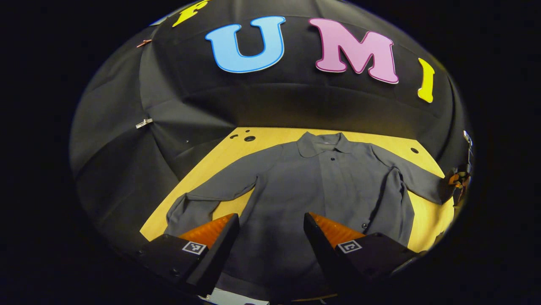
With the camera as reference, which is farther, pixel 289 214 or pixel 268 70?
pixel 268 70

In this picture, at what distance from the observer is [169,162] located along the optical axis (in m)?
0.619

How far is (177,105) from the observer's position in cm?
57.0

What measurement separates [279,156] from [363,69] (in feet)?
1.619

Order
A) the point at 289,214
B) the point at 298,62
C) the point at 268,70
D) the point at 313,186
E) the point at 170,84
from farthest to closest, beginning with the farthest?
the point at 170,84
the point at 268,70
the point at 298,62
the point at 313,186
the point at 289,214

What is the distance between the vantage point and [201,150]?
74.2cm

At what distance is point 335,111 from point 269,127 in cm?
34.5

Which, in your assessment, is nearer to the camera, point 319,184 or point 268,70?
point 319,184

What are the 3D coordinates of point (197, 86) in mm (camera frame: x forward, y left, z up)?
(513, 356, 385)

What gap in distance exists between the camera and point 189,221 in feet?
0.818

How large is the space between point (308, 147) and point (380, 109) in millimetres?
392

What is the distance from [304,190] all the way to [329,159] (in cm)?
17.1

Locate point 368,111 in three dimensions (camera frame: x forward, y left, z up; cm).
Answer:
(43.8, -42.4, 21.5)

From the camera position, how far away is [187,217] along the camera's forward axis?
25.8cm

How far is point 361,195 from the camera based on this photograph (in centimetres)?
25.9

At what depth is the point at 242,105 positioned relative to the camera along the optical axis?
59.3 cm

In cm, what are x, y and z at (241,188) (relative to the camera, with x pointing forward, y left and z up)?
(35.0, 7.6, -10.2)

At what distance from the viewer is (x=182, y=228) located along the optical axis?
0.748ft

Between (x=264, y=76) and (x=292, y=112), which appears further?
(x=292, y=112)

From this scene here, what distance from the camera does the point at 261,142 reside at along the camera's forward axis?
57.8cm

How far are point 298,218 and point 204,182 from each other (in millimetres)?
287

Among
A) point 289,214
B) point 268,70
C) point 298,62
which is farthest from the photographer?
point 268,70

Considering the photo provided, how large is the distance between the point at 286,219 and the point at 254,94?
53.3 cm
